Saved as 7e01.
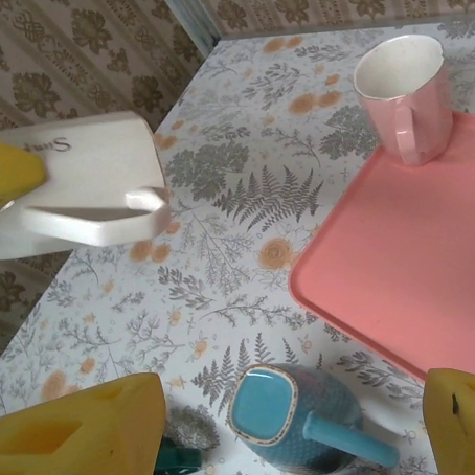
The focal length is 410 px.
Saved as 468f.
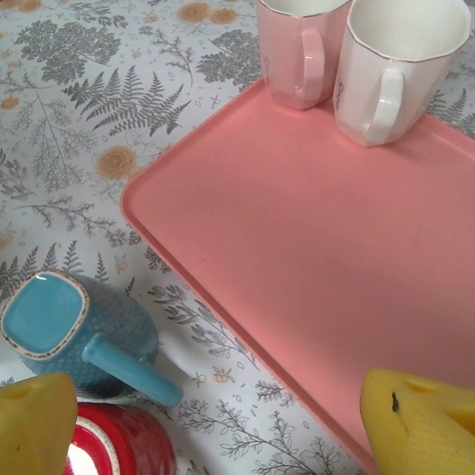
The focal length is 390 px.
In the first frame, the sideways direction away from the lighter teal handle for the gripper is left.
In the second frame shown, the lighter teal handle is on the left.
